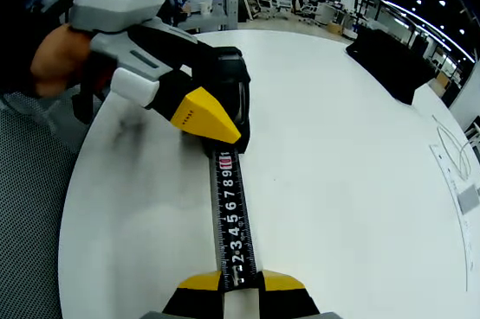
gripper opening for the tape measure at (231, 224): 2.4 cm
